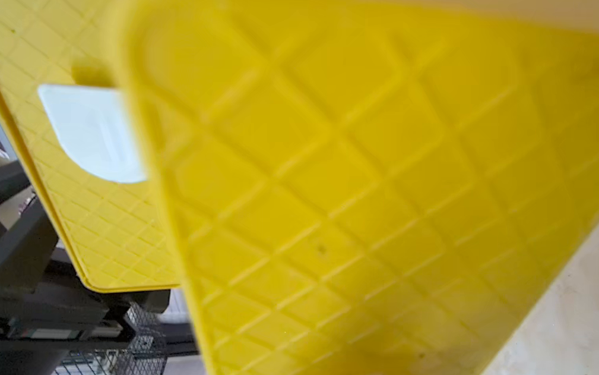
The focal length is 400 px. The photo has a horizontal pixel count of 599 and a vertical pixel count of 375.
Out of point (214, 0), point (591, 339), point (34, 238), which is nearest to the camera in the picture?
point (214, 0)

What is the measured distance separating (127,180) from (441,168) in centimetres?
15.3

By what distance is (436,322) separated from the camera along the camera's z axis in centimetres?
7.5

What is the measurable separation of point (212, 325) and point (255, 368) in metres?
0.016

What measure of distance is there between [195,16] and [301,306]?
4.4cm

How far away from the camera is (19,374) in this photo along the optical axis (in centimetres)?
25.0

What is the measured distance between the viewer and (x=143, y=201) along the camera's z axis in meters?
0.195

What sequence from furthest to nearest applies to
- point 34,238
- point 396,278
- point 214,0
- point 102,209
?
point 34,238, point 102,209, point 396,278, point 214,0

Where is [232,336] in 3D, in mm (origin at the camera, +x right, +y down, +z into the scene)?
(-11, 25, 73)

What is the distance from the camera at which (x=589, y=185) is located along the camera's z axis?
5.4cm

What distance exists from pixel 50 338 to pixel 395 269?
0.815ft

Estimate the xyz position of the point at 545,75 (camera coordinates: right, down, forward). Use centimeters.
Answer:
(2.9, -1.3, 4.4)

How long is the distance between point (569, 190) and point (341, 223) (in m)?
0.036

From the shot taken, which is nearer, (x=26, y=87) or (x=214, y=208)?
(x=214, y=208)

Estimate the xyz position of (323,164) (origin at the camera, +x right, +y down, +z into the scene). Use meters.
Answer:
(0.003, -0.003, 0.051)

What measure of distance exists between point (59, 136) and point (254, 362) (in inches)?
4.86

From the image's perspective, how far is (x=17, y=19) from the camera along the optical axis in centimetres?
15.2

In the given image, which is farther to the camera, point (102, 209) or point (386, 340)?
point (102, 209)

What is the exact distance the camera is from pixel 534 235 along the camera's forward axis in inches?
2.37

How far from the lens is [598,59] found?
4.3 centimetres

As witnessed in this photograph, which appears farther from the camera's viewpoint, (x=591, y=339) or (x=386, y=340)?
(x=591, y=339)

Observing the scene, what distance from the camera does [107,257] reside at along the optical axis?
215 mm

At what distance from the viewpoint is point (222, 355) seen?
0.077 metres
